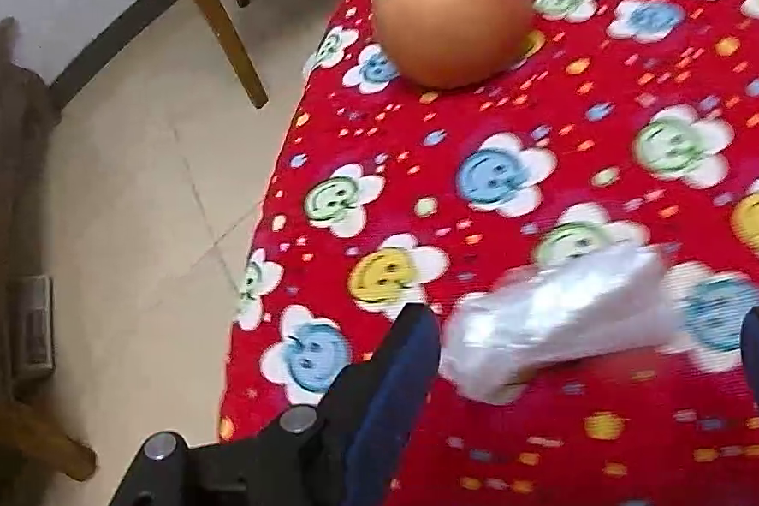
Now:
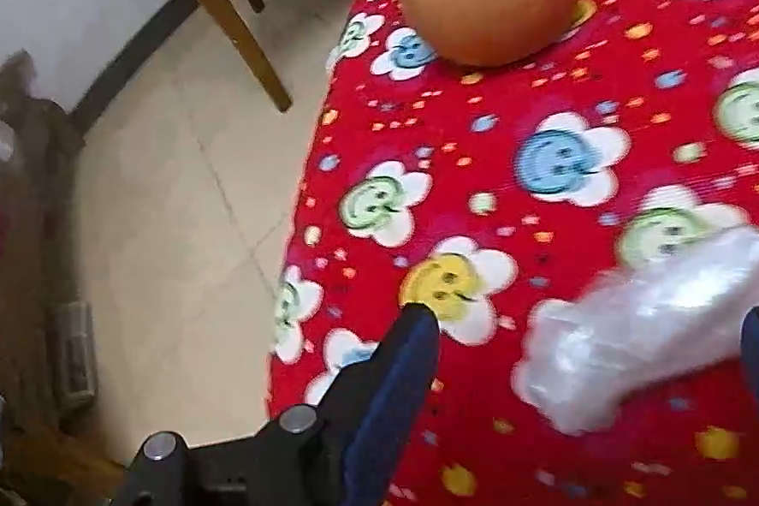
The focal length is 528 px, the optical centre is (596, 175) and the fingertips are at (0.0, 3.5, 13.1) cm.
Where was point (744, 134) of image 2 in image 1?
[656, 165]
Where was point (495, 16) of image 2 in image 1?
[451, 46]
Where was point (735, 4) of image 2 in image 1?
[668, 48]
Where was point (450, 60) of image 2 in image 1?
[411, 79]
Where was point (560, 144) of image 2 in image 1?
[497, 161]
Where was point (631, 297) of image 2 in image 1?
[531, 290]
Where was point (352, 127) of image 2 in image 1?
[321, 131]
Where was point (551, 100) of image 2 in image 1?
[494, 122]
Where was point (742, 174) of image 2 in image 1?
[650, 199]
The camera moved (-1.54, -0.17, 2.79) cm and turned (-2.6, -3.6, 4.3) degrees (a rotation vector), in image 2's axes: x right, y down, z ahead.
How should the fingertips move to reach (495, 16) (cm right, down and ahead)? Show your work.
In image 1: (451, 46)
Lens distortion: too large to triangulate
Estimated depth ≈ 19.5 cm
Right of the camera ≈ -3.9 cm
Down from the camera ≈ -6.1 cm
From the fingertips = (right, down, depth) − fingertips = (-3.9, -6.1, 19.5) − (0.0, 3.5, 13.1) = (-3.9, -9.6, 6.4) cm
Between the fingers? no
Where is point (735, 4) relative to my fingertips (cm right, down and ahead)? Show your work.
In image 1: (668, 48)
Lens distortion: too large to triangulate
Estimated depth ≈ 21.5 cm
Right of the camera ≈ 6.0 cm
Down from the camera ≈ -7.4 cm
From the fingertips = (right, down, depth) − fingertips = (6.0, -7.4, 21.5) − (0.0, 3.5, 13.1) = (6.0, -10.9, 8.4) cm
Between the fingers? no
